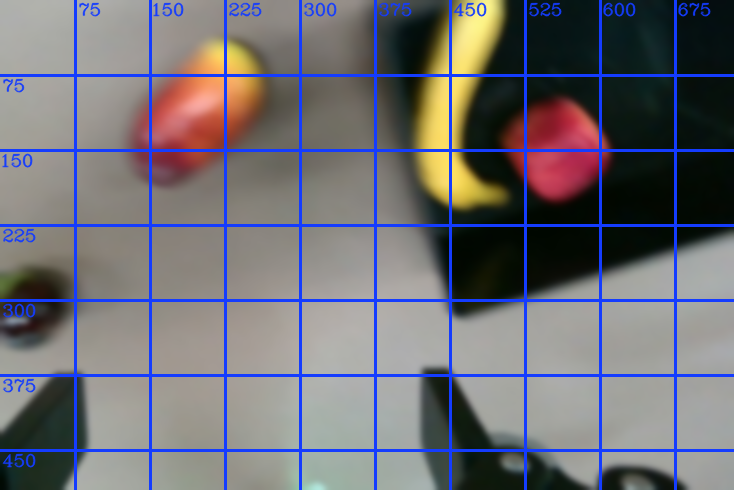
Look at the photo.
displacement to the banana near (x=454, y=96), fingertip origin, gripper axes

13.2 centimeters to the right, 9.3 centimeters up, 27.4 centimeters forward

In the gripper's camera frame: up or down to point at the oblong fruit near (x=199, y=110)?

up

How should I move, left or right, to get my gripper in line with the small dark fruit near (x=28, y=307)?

left

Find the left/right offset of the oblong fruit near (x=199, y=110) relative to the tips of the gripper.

5.5 centimeters to the left

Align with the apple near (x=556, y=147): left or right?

right

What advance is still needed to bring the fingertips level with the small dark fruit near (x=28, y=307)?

28.3 centimeters

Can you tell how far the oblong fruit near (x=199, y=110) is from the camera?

39.6 centimeters

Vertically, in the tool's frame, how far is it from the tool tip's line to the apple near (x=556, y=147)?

5.3 centimeters up

